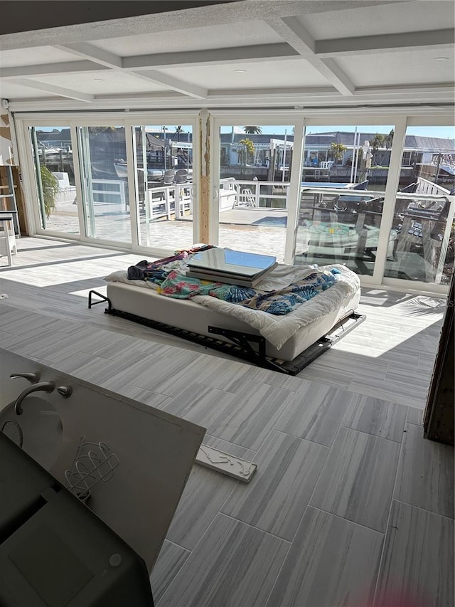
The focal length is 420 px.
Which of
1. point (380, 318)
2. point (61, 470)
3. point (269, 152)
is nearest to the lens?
point (61, 470)

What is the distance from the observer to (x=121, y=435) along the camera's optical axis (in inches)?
45.3

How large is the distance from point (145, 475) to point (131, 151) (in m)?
6.03

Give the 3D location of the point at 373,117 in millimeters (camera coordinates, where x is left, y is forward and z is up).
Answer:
(-1654, 4789, 2101)

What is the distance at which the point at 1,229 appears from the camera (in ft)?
19.5

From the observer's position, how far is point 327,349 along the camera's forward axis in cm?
344

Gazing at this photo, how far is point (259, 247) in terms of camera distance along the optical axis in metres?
6.00

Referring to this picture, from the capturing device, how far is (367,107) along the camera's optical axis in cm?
471

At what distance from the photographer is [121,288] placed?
3.97 metres

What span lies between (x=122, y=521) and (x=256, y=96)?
15.9ft

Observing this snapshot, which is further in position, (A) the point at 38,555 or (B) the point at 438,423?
(B) the point at 438,423

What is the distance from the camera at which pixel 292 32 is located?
2375 mm

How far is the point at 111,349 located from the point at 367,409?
1.65 metres

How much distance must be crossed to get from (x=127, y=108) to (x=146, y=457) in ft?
19.7

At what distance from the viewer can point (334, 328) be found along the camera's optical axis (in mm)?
3848

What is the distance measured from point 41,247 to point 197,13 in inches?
257

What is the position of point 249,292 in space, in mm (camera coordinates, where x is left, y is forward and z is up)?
(-186, 3625, 91)

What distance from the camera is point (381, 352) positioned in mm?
3408

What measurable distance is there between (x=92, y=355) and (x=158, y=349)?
42 cm

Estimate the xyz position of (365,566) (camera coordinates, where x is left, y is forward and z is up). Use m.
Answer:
(-0.43, 1.33, -0.83)

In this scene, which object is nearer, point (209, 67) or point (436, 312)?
point (209, 67)

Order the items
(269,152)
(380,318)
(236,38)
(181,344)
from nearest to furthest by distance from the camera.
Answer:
1. (236,38)
2. (181,344)
3. (380,318)
4. (269,152)

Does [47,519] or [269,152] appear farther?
[269,152]
